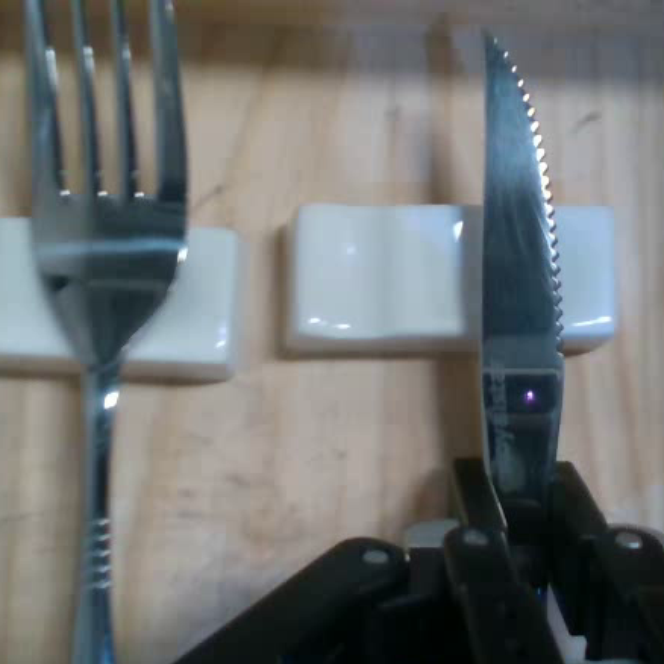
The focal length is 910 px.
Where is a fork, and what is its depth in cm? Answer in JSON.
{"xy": [103, 241], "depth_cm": 19.0}
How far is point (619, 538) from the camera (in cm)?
14.2
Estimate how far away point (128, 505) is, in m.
0.204
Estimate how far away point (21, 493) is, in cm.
20.2
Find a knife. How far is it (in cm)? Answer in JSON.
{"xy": [517, 273], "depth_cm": 17.8}
